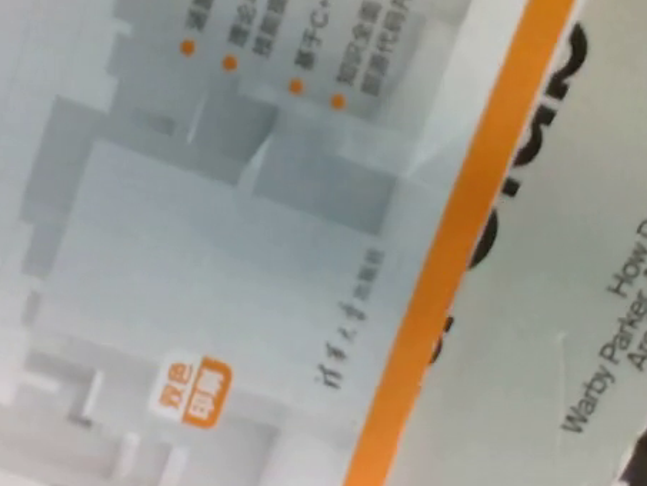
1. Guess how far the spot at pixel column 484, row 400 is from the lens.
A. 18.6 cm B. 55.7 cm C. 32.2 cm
A
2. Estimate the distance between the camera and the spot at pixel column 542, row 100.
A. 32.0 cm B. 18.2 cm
B
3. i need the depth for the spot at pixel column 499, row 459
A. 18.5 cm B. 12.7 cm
A
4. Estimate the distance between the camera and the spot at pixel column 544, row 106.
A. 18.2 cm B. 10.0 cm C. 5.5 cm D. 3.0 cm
A
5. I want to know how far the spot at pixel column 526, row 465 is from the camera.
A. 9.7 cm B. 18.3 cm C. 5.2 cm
B
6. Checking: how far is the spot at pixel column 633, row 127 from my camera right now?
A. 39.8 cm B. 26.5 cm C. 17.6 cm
C
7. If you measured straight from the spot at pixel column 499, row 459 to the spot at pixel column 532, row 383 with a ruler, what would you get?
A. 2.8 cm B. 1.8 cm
B
